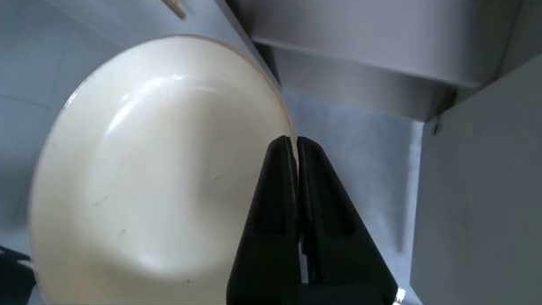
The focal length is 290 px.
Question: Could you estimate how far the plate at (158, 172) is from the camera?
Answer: approx. 18.4 centimetres

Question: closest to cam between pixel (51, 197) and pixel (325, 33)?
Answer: pixel (51, 197)

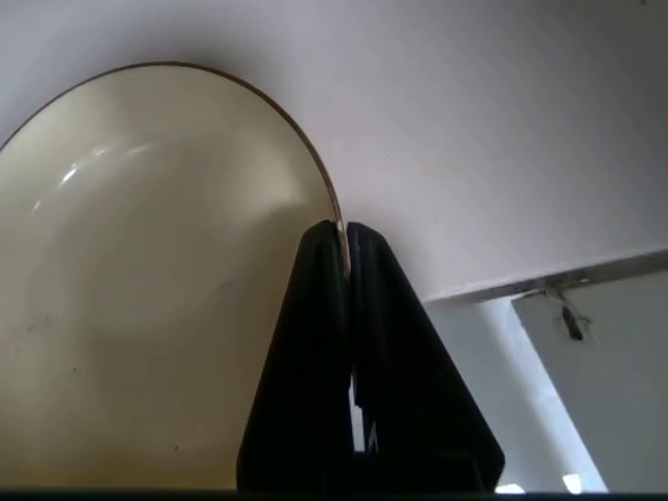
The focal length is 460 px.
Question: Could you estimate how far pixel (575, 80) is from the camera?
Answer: approx. 16.8 centimetres

